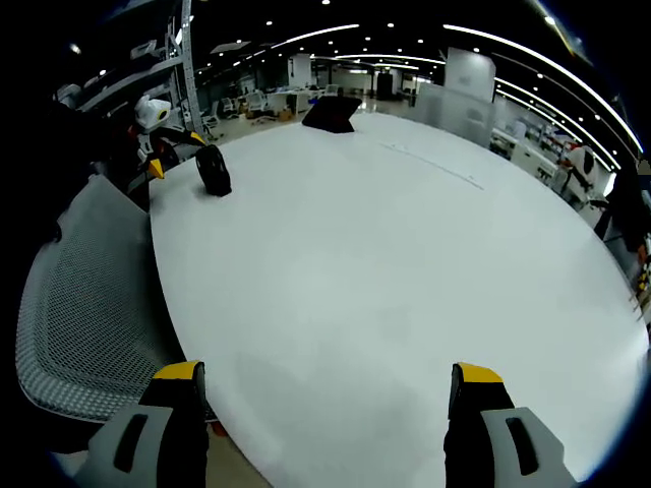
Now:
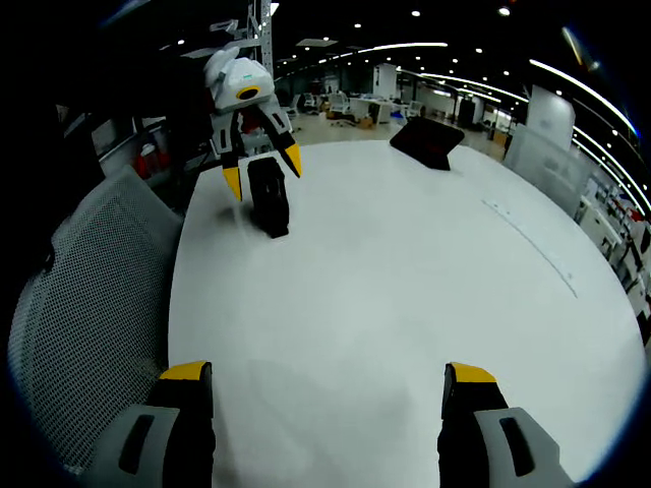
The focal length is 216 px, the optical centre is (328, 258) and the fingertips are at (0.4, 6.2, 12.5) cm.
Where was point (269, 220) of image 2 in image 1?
[215, 186]
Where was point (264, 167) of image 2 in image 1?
[207, 151]
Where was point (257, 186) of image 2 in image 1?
[205, 163]
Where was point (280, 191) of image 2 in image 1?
[221, 165]
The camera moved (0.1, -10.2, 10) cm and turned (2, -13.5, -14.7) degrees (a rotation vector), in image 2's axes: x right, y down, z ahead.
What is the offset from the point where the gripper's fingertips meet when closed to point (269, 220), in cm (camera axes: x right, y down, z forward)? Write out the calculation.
Same point in image 1: (215, 186)
Lens distortion: too large to triangulate
Depth by eye ≈ 27.1 cm
Right of the camera ≈ -7.7 cm
Down from the camera ≈ -5.1 cm
Offset = (right, down, depth) − fingertips = (-7.7, -5.1, 27.1) − (0.4, 6.2, 12.5) = (-8.1, -11.3, 14.6) cm
Between the fingers? no
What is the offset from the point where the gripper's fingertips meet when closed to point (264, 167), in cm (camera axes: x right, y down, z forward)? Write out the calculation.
Same point in image 1: (207, 151)
Lens distortion: too large to triangulate
Depth by eye ≈ 26.9 cm
Right of the camera ≈ -8.7 cm
Down from the camera ≈ -12.6 cm
Offset = (right, down, depth) − fingertips = (-8.7, -12.6, 26.9) − (0.4, 6.2, 12.5) = (-9.1, -18.8, 14.4) cm
Between the fingers? no
